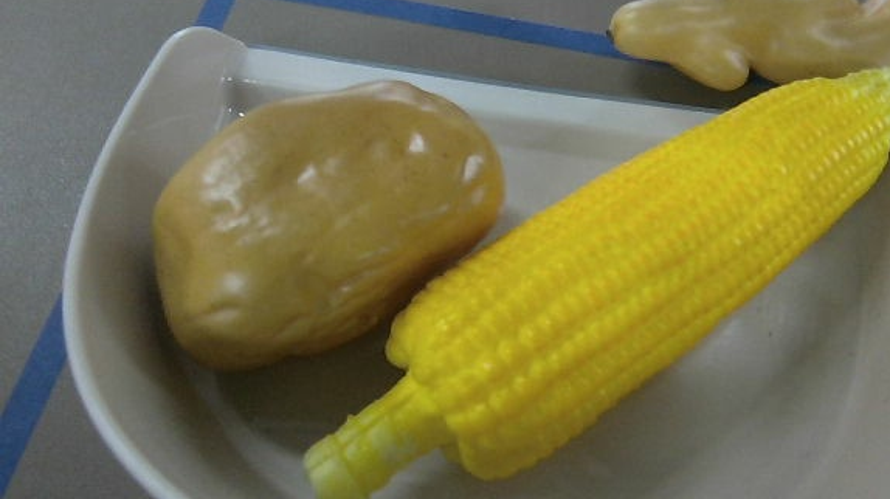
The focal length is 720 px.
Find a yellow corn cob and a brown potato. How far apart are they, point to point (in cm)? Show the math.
Yellow corn cob: pixel (555, 320), depth ~ 16.1 cm
Brown potato: pixel (304, 225), depth ~ 16.6 cm
Offset in the image plane ~ 6.1 cm
Depth offset = 16.6 - 16.1 = 0.5 cm
Straight-line distance = sqrt(offset in the image plane**2 + depth offset**2) = sqrt(6.1**2 + 0.5**2) = 6.1 cm
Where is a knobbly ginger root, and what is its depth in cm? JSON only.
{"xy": [791, 24], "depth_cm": 24.9}
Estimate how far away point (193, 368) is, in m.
0.19
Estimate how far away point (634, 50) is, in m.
0.24
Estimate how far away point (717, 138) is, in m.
0.19
